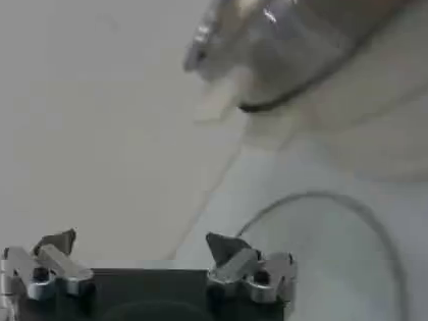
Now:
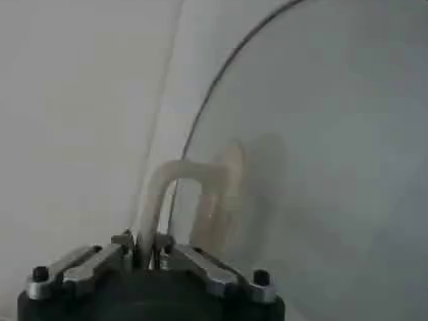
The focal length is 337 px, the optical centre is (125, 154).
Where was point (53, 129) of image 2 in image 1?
[132, 187]
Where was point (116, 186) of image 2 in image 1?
[163, 240]
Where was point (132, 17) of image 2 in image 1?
[210, 126]
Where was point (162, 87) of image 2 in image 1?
[218, 178]
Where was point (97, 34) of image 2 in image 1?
[183, 130]
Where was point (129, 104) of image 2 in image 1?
[191, 183]
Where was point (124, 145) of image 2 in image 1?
[179, 211]
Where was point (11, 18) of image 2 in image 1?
[129, 106]
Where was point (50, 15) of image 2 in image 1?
[155, 111]
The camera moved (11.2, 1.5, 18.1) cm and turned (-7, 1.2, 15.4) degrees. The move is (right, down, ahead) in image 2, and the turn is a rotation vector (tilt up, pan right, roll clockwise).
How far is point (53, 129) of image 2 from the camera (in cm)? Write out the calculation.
In image 1: (132, 187)
Lens distortion: small
Without the rotation = (132, 187) rotated by (7, -1.2, -15.4) degrees = (128, 144)
Parallax in x = 128 - 53 = 75 px
Pixels from centre = 128 - 125 = 3 px
Depth = (focal length * move right - pixels from centre * move ahead) / parallax = (337 * 11.2 - 3 * 18.1) / 75 = (3774.4 - 54.3) / 75 = 3720.1 / 75 = 49.6 cm
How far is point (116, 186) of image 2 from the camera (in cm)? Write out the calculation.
In image 1: (163, 240)
Lens distortion: small
Without the rotation = (163, 240) rotated by (7, -1.2, -15.4) degrees = (171, 186)
Parallax in x = 171 - 116 = 55 px
Pixels from centre = 171 - 125 = 46 px
Depth = (focal length * move right - pixels from centre * move ahead) / parallax = (337 * 11.2 - 46 * 18.1) / 55 = (3774.4 - 832.6) / 55 = 2941.8 / 55 = 53.5 cm
